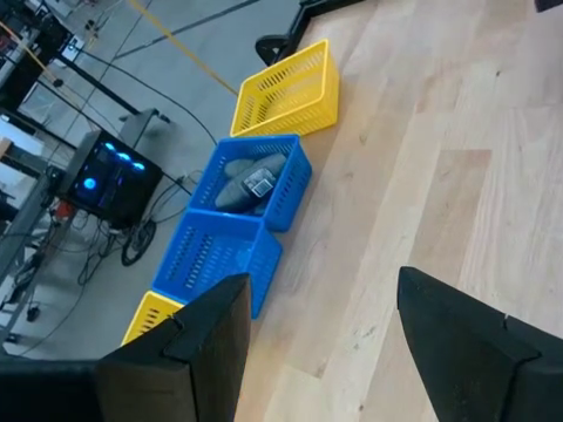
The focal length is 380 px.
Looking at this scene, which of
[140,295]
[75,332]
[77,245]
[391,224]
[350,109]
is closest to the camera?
[391,224]

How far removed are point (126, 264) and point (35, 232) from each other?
32.36 inches

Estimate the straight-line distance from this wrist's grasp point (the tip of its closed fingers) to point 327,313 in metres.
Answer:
0.280

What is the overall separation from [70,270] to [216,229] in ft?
9.112

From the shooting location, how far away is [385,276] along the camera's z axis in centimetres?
35.6

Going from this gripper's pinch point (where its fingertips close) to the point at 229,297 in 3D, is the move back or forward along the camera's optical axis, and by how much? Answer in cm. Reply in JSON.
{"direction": "back", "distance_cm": 2.4}

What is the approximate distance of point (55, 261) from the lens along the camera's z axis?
119.90 inches

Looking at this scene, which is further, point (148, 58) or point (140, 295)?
point (148, 58)

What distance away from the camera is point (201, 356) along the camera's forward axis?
64mm

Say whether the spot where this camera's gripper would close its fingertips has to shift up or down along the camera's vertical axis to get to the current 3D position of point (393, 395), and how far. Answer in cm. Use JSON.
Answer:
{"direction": "down", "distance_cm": 12.9}

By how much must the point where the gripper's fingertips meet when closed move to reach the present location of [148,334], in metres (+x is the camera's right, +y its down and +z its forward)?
(-0.036, 0.002, -0.041)

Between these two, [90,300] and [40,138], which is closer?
[90,300]

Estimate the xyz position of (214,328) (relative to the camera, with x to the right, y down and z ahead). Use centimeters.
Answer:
(-1.3, 2.2, 7.1)

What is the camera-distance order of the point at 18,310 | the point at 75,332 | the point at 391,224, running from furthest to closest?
the point at 18,310, the point at 75,332, the point at 391,224

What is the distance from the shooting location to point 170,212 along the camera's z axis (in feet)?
7.589

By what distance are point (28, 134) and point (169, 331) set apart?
3.670m

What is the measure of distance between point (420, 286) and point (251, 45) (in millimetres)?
2939

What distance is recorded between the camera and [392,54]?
497 millimetres

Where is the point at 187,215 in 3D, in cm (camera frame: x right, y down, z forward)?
(-12.4, 0.5, 50.1)

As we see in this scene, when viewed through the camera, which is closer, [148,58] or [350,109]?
[350,109]

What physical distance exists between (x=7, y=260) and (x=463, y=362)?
2.888m

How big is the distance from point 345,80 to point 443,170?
0.226 m

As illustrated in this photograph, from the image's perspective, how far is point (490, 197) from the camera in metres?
0.330

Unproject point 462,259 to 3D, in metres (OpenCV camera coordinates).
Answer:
(0.154, 0.042, 0.320)

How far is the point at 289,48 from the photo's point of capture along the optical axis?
2.082 ft

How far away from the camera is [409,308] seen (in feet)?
0.313

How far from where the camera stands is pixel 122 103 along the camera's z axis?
311.7 cm
